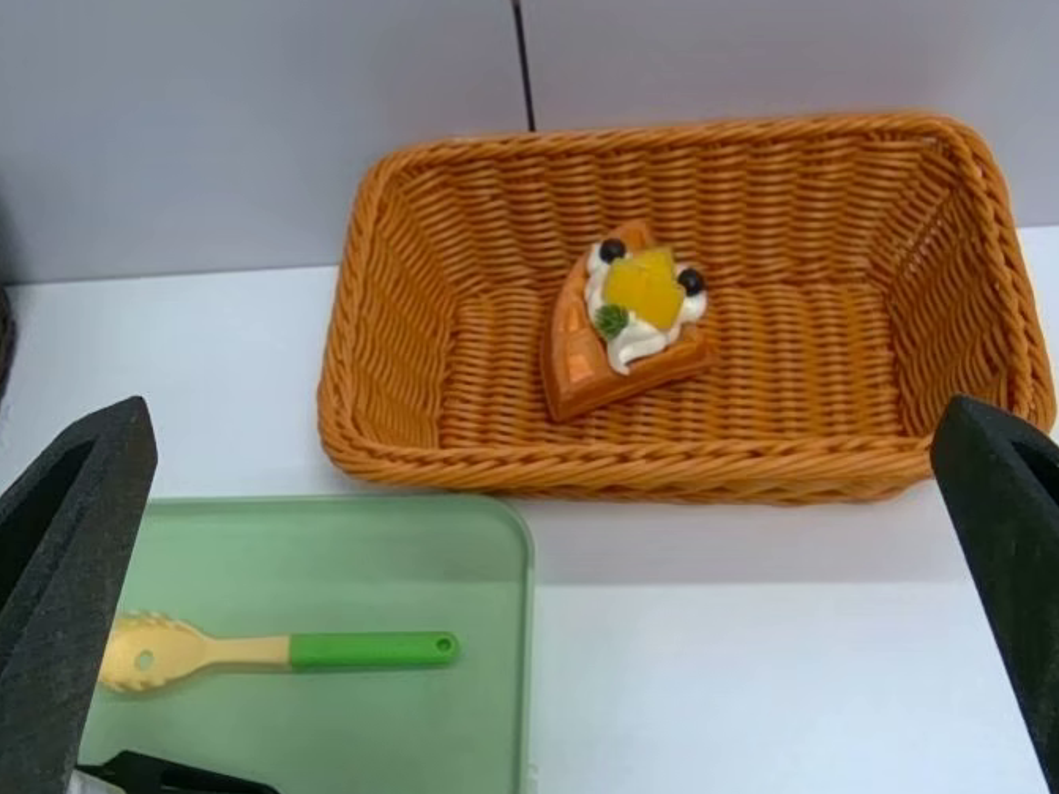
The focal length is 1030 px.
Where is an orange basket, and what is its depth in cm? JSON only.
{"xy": [832, 217], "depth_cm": 50.8}
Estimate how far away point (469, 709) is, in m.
0.45
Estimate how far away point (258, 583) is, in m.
0.50
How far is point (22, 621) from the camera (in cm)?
8.3
